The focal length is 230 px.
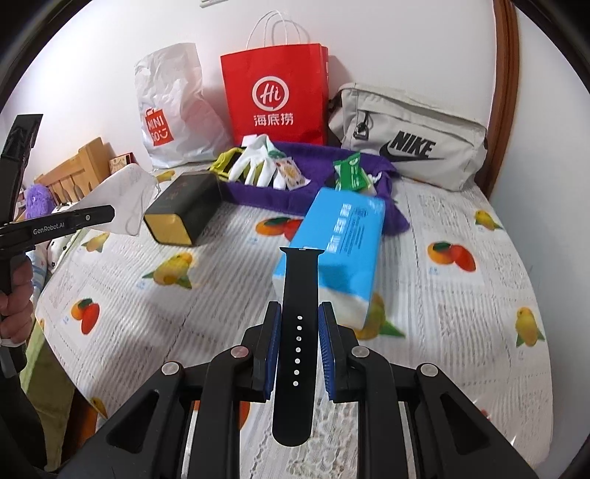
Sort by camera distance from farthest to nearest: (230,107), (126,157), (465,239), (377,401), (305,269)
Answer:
(126,157) → (230,107) → (465,239) → (305,269) → (377,401)

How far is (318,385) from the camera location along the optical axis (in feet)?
0.57

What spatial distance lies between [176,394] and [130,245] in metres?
0.37

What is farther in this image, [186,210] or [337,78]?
[337,78]

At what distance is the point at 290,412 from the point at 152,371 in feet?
0.58

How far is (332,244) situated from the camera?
0.699ft

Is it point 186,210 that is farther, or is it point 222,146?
point 222,146

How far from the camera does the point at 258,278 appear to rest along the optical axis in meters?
0.26

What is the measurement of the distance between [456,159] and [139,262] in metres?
0.61

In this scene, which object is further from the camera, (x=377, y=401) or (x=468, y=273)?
(x=468, y=273)

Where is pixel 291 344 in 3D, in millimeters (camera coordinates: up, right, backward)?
(-49, -4, -111)

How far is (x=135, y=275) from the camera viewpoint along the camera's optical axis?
0.867 feet

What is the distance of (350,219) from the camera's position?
237mm

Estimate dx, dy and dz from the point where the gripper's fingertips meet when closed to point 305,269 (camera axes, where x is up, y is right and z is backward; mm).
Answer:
(24, 2, -14)

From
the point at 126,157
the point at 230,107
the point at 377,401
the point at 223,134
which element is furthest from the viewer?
the point at 126,157

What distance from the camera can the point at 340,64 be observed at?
1.393 ft

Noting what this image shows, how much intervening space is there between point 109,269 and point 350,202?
1.250 feet

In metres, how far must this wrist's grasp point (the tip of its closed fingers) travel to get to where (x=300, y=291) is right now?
0.01

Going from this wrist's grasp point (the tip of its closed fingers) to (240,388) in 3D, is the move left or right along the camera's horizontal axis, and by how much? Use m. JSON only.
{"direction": "left", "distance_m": 0.021}

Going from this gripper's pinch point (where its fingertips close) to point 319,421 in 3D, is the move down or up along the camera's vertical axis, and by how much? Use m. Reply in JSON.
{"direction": "down", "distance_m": 0.106}

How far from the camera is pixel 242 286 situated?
0.25 metres

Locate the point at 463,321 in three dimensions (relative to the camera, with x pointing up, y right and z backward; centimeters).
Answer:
(-8.2, 18.7, -20.2)

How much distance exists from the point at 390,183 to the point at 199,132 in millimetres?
440

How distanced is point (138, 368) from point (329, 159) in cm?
49.4

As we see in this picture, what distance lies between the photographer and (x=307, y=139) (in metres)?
0.48

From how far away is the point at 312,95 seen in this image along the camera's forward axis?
405 millimetres

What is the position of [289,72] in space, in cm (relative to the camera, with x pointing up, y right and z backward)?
(37.8, -2.2, -37.1)
